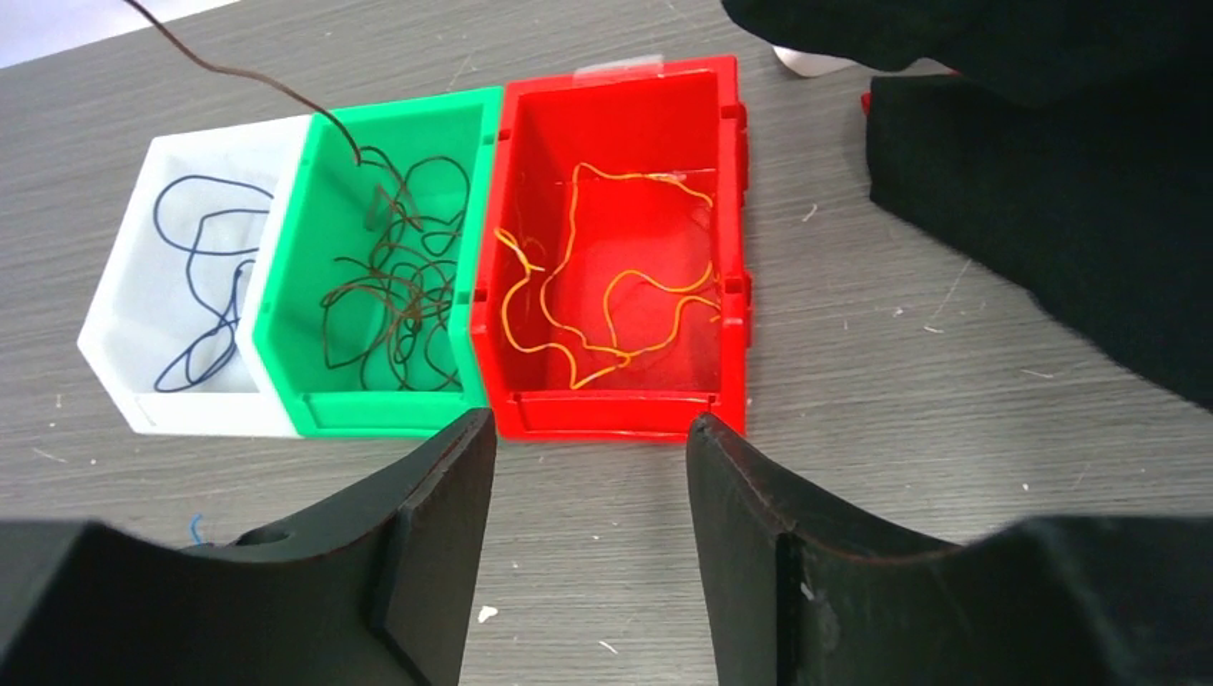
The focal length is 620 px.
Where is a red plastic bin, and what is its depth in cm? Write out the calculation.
Location: (645, 122)
Edge pixels: (604, 72), (614, 438)
Size in pixels = √((614 - 604)² + (438 - 72)²) = 366 px
Real size ≈ 18.2 cm
Distance from the camera = focal length · real size / size in pixels = 620 · 18.2 / 366 = 30.8 cm
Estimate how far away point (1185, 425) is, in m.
0.264
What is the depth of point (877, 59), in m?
0.188
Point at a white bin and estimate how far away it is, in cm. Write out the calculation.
Location: (149, 320)
Edge pixels: (185, 433), (198, 132)
Size in pixels = √((198 - 185)² + (433 - 132)²) = 301 px
Real size ≈ 18.4 cm
Distance from the camera = focal length · real size / size in pixels = 620 · 18.4 / 301 = 37.9 cm
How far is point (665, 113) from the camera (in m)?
0.323
